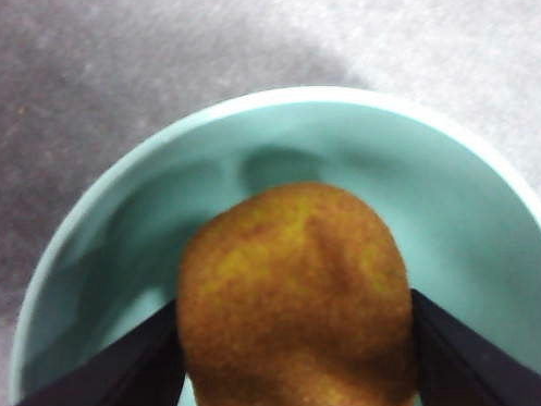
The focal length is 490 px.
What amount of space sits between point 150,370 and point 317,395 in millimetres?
32

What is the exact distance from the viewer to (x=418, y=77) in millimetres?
158

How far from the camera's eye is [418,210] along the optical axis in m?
0.138

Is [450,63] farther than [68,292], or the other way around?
[450,63]

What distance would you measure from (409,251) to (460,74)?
0.203ft

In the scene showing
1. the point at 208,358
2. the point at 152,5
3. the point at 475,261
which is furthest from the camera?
the point at 152,5

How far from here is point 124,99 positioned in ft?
0.497

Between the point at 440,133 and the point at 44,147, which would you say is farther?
the point at 44,147

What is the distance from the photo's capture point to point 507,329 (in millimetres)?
122

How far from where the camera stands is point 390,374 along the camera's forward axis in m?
0.095

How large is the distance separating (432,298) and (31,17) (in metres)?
0.144

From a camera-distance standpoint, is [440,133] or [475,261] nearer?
[440,133]

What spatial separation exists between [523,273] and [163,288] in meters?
0.098

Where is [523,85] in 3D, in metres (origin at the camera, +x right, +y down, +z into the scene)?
(0.085, -0.040, 0.162)

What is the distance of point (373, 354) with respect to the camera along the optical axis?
0.093 m

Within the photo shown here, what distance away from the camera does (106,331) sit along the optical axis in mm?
131

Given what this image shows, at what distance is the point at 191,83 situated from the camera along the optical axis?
0.153 metres

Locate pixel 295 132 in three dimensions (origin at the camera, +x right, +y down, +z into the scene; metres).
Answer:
(0.006, -0.017, 0.117)

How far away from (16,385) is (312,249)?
0.062m

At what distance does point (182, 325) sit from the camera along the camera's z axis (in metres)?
0.097

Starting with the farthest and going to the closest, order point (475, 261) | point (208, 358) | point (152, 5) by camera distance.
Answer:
point (152, 5) > point (475, 261) > point (208, 358)

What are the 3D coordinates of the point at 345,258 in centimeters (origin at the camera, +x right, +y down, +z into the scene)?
(1.4, 1.1, 9.4)

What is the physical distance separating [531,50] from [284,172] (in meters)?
0.097
